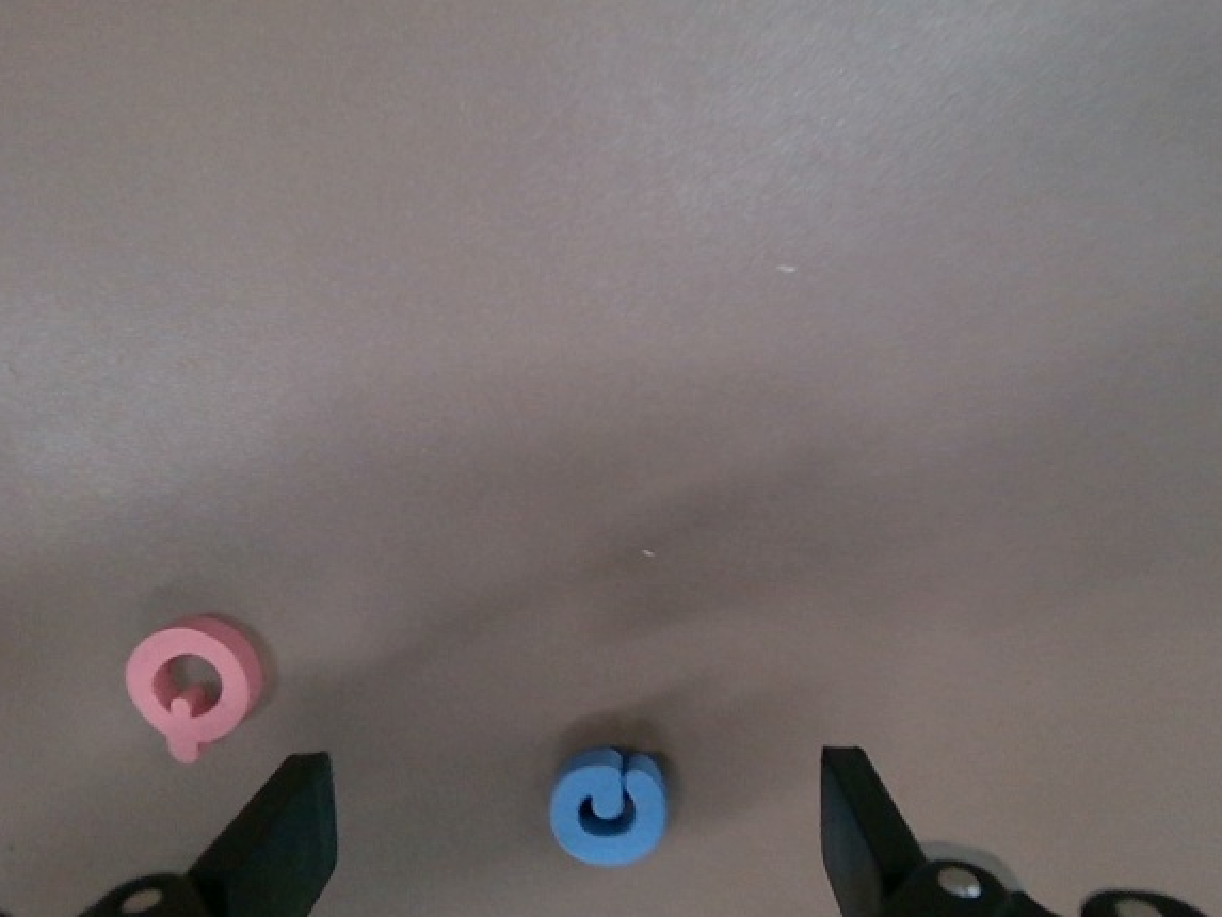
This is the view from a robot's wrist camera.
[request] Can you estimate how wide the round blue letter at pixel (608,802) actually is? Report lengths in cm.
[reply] Approximately 3.1 cm.
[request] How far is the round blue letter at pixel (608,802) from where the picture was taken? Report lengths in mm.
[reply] About 218 mm from the camera.
